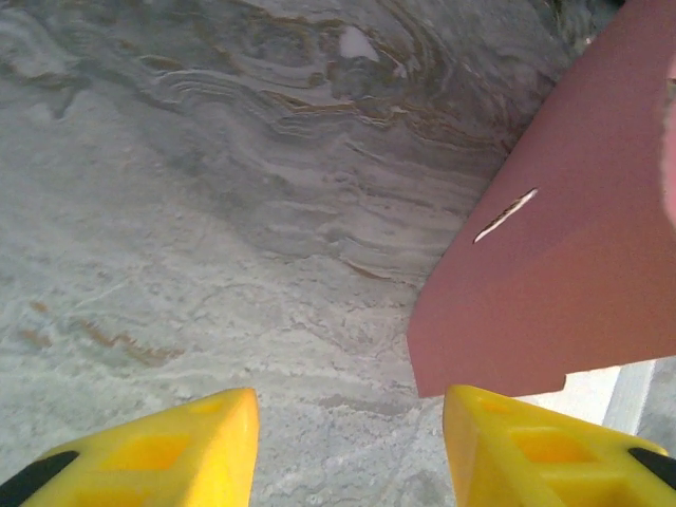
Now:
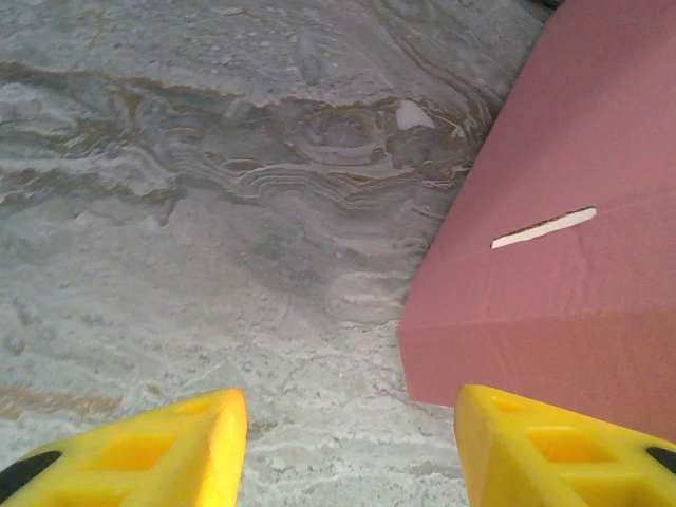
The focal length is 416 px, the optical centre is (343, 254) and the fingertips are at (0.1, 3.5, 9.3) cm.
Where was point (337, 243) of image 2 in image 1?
[264, 168]
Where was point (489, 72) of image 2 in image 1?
[437, 15]
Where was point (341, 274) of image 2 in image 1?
[267, 201]
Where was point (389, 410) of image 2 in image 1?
[304, 343]
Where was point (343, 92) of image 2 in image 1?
[286, 3]
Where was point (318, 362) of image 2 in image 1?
[234, 291]
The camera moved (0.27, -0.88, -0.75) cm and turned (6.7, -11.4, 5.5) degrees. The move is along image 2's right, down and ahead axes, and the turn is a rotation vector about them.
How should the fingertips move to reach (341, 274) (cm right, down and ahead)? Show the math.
Same point in image 1: (267, 201)
Lens distortion: small
Corrected for the turn = (267, 201) rotated by (-6.7, 11.4, -5.5) degrees = (349, 254)
Disparity in y = 254 - 274 = -20 px
Pixels from centre = 254 - 254 = 0 px
Depth = (focal length × move down - pixels from centre × move ahead) / disparity = (416 × (-0.88) - 0 × (-0.75)) / (-20) = (-366.08 - 0) / (-20) = -366.08 / (-20) = 18.3 cm
Right of the camera = (x - centre x) × depth / focal length = (341 - 343) × 18.3 / 416 = -0.1 cm
Down from the camera = (y - centre y) × depth / focal length = (274 - 254) × 18.3 / 416 = 0.9 cm
Offset = (right, down, depth) - fingertips = (-0.1, 0.9, 18.3) - (0.1, 3.5, 9.3) = (-0.2, -2.6, 9.0) cm
Between the fingers? no
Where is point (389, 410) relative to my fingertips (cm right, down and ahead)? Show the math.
Same point in image 1: (304, 343)
Lens distortion: small
Corrected for the turn = (304, 343) rotated by (-6.7, 11.4, -5.5) degrees = (399, 395)
Disparity in y = 395 - 410 = -15 px
Pixels from centre = 395 - 254 = 141 px
Depth = (focal length × move down - pixels from centre × move ahead) / disparity = (416 × (-0.88) - 141 × (-0.75)) / (-15) = (-366.08 - (-105.75)) / (-15) = -260.33 / (-15) = 17.4 cm
Right of the camera = (x - centre x) × depth / focal length = (389 - 343) × 17.4 / 416 = 1.9 cm
Down from the camera = (y - centre y) × depth / focal length = (410 - 254) × 17.4 / 416 = 6.5 cm
Offset = (right, down, depth) - fingertips = (1.9, 6.5, 17.4) - (0.1, 3.5, 9.3) = (1.8, 3.0, 8.1) cm
Between the fingers? no
